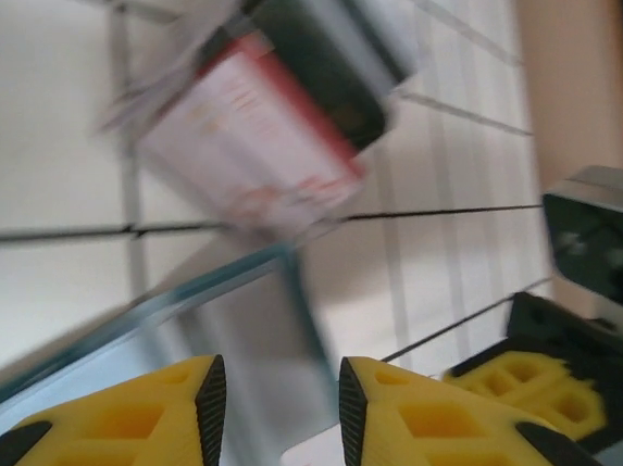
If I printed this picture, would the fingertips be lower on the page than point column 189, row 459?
No
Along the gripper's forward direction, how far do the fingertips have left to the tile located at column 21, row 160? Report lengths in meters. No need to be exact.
~0.08 m
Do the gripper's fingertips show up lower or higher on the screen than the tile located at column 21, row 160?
Lower
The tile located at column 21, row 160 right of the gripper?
No
